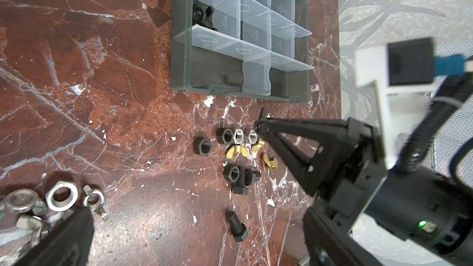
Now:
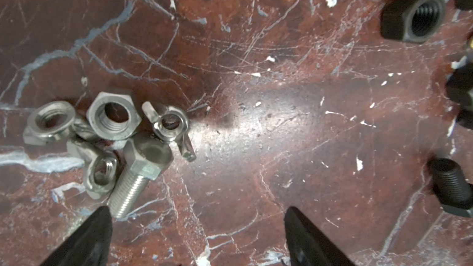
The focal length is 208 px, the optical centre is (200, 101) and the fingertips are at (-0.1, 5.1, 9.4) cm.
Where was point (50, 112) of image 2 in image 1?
[20, 195]
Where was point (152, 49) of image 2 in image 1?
[89, 157]
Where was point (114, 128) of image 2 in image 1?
[58, 204]
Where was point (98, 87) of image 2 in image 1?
[52, 179]
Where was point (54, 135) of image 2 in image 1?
[23, 208]
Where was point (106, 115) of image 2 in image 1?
[53, 197]
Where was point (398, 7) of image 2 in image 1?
[196, 142]
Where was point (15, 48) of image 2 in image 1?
[5, 156]
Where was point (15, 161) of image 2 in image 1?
out of view
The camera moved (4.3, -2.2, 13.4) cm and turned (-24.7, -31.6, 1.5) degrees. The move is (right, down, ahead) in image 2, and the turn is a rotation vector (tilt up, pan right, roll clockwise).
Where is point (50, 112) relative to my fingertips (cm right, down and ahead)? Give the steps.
Match in image 1: (20, 195)
Lens distortion: small
With the camera's turn undone = (20, 195) rotated by (24.7, 31.6, -1.5) degrees = (174, 90)
Parallax in x = 174 - 50 = 124 px
Pixels from centre = 174 - 200 = -26 px
Depth = (focal length * move right - pixels from centre * move ahead) / parallax = (208 * 4.3 - (-26) * 13.4) / 124 = (894.4 - (-348.4)) / 124 = 1242.8 / 124 = 10.0 cm
Right of the camera = (x - centre x) * depth / focal length = (50 - 200) * 10.0 / 208 = -7.2 cm
Down from the camera = (y - centre y) * depth / focal length = (112 - 101) * 10.0 / 208 = 0.5 cm
Offset = (right, down, depth) - fingertips = (-7.2, 0.5, 10.0) - (-0.1, 5.1, 9.4) = (-7.1, -4.6, 0.6) cm
Between the fingers? no
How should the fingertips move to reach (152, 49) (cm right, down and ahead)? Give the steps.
Match in image 1: (89, 157)
Lens distortion: small
With the camera's turn undone = (89, 157) rotated by (24.7, 31.6, -1.5) degrees = (215, 63)
Parallax in x = 215 - 152 = 63 px
Pixels from centre = 215 - 200 = 15 px
Depth = (focal length * move right - pixels from centre * move ahead) / parallax = (208 * 4.3 - 15 * 13.4) / 63 = (894.4 - 201) / 63 = 693.4 / 63 = 11.0 cm
Right of the camera ≈ -2.5 cm
Down from the camera ≈ -2.6 cm
Offset = (right, down, depth) - fingertips = (-2.5, -2.6, 11.0) - (-0.1, 5.1, 9.4) = (-2.4, -7.7, 1.6) cm
Between the fingers? no
